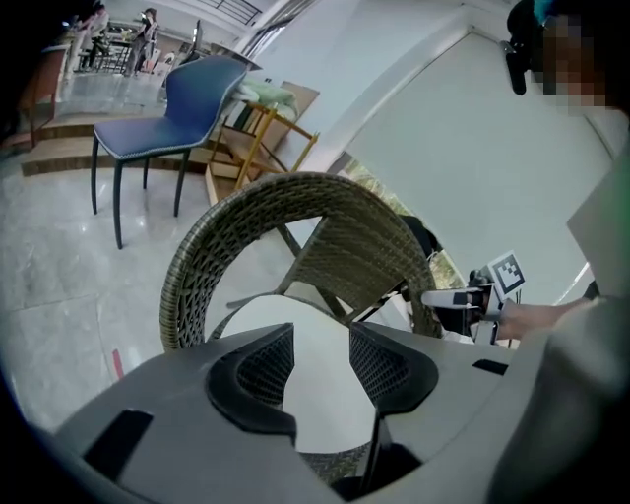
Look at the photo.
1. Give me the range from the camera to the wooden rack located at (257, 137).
Approximately 0.457 meters.
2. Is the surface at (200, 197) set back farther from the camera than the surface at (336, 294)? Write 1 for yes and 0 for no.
1
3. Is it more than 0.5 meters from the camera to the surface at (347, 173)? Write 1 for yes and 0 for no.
1
